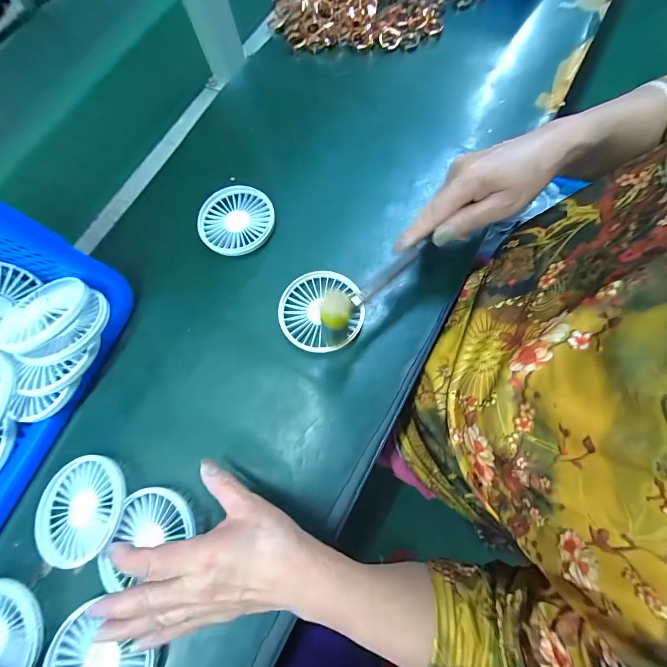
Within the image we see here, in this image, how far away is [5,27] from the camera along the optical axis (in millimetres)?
517

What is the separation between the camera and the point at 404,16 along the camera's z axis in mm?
439

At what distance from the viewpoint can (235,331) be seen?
0.333m

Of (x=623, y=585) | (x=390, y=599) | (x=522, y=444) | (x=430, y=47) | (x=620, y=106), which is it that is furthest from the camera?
(x=430, y=47)

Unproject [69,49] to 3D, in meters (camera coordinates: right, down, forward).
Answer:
(-0.491, -0.529, 0.569)

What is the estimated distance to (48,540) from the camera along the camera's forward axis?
0.281 m

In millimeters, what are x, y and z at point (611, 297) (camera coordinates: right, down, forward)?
(155, -20, 170)

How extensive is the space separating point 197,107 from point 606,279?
0.502 meters

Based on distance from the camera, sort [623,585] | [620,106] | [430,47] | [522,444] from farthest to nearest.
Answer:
[430,47] > [620,106] > [522,444] > [623,585]

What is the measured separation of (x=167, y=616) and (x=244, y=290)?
0.930 ft

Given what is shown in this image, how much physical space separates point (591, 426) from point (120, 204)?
1.663ft

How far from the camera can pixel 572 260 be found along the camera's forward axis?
214mm

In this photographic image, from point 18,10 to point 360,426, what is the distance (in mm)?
839

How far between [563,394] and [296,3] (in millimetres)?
605

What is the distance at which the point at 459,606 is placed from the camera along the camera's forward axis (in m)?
0.239

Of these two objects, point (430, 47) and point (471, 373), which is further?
point (430, 47)

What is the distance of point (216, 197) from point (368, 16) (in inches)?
13.54

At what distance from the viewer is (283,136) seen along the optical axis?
0.411 metres

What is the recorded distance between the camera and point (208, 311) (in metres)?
0.341

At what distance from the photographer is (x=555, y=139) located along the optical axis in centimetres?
24.5

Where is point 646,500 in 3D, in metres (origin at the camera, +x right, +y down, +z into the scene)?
(0.144, 0.077, 0.140)

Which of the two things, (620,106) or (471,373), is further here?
(620,106)

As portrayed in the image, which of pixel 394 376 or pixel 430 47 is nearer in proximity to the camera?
pixel 394 376
